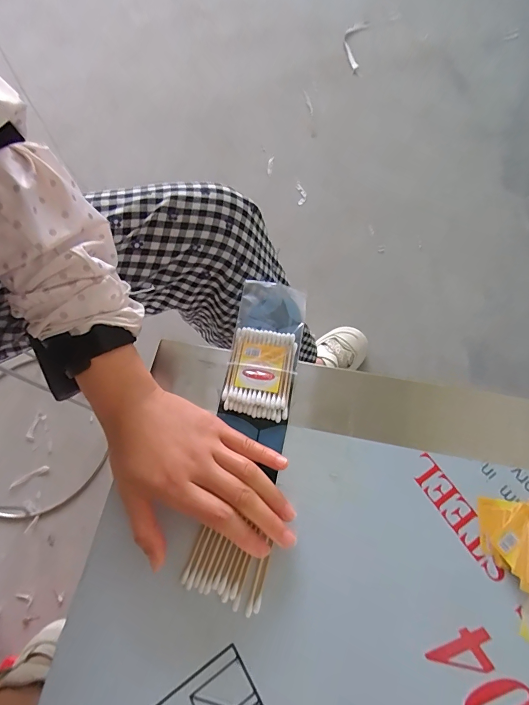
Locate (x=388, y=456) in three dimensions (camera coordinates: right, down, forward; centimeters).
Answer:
(10.1, 8.5, 29.7)

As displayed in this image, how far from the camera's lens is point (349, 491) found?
28.9cm

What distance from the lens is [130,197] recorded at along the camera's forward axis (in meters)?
0.350

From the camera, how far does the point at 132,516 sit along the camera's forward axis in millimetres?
261

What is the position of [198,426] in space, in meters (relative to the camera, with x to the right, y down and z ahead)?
(-0.052, 0.059, 0.288)

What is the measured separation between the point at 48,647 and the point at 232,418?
0.363 m

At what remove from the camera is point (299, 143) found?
1.096m

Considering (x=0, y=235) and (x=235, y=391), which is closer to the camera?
(x=0, y=235)

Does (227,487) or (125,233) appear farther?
(125,233)

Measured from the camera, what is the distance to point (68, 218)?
255mm

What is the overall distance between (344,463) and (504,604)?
141 mm

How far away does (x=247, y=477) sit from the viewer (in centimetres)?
26.6

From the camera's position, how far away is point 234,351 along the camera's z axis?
33.9 cm

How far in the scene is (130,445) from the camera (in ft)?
0.906

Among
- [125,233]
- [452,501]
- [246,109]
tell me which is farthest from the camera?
[246,109]

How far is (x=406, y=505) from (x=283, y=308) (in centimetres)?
19.8

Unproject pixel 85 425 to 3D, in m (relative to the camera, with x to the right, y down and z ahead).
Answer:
(-0.385, 0.156, 0.781)

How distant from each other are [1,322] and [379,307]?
2.763ft

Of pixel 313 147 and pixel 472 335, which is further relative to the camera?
pixel 313 147

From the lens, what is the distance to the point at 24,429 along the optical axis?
78.2cm

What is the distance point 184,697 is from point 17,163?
373mm

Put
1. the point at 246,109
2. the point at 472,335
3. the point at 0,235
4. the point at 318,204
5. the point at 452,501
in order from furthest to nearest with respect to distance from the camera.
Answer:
the point at 246,109, the point at 318,204, the point at 472,335, the point at 452,501, the point at 0,235

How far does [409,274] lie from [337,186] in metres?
0.354
